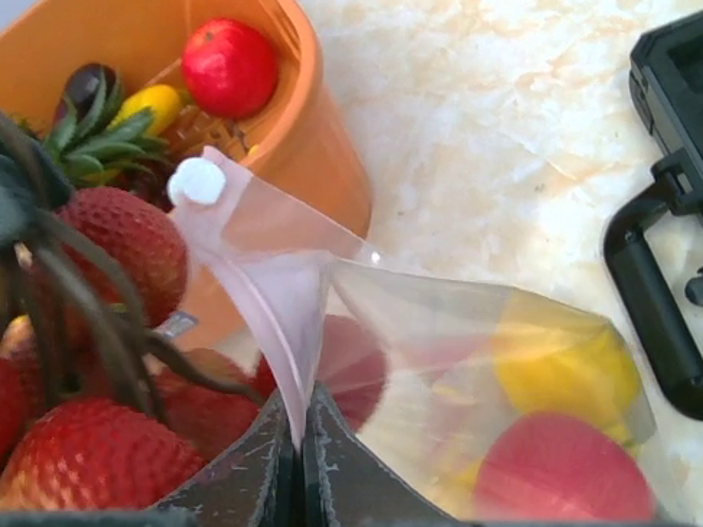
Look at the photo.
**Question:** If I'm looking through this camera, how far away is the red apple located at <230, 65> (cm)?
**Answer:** 49.2 cm

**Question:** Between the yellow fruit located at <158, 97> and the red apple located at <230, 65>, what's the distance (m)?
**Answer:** 0.069 m

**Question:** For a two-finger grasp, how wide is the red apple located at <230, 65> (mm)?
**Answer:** 79 mm

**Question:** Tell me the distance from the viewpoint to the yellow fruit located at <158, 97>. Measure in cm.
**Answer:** 51.5 cm

